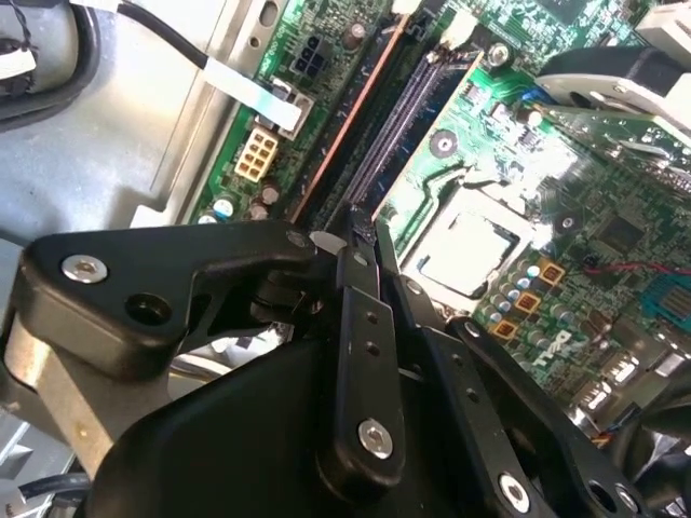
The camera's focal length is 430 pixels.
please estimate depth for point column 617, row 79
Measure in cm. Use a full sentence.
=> Point column 617, row 79 is at a depth of 11.4 cm.
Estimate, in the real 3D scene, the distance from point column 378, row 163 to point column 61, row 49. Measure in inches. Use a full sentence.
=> In the real scene, point column 378, row 163 and point column 61, row 49 are separated by 5.2 in, point to point.
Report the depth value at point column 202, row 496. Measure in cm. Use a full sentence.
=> Relative to the camera, point column 202, row 496 sits at a depth of 5.2 cm.
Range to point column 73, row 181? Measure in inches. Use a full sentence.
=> From where the picture was taken, point column 73, row 181 is about 7.3 in away.
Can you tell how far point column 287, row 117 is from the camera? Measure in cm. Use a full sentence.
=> The z-distance from the camera to point column 287, row 117 is 14.9 cm.
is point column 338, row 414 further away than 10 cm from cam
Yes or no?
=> no
